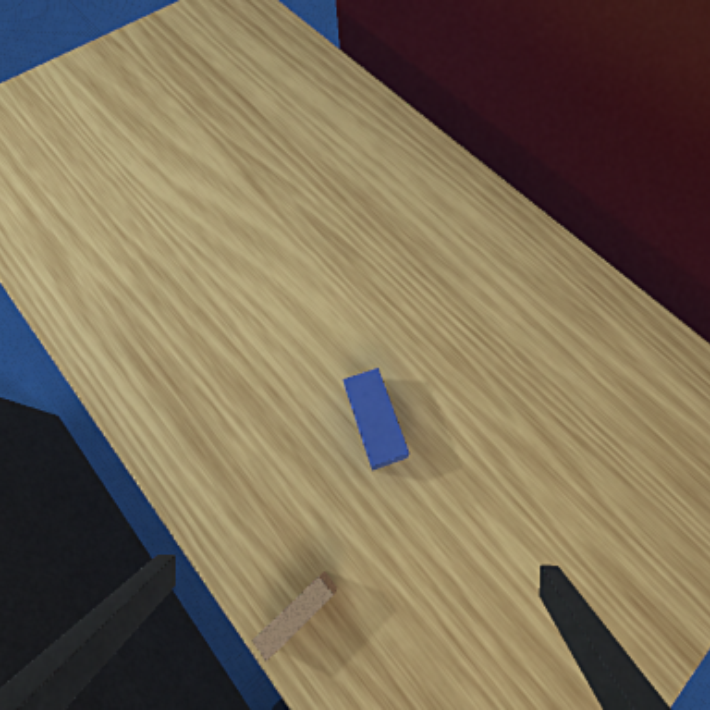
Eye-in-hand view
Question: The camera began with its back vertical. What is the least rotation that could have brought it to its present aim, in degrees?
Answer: approximately 69°

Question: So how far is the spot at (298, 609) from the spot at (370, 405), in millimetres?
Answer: approximately 168 mm

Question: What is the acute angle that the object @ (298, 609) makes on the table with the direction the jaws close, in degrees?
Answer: approximately 44°

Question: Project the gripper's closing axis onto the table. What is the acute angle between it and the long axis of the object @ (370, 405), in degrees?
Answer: approximately 69°

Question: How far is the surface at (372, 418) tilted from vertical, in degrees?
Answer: approximately 90°

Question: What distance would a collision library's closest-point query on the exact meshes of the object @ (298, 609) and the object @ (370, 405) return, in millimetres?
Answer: approximately 92 mm

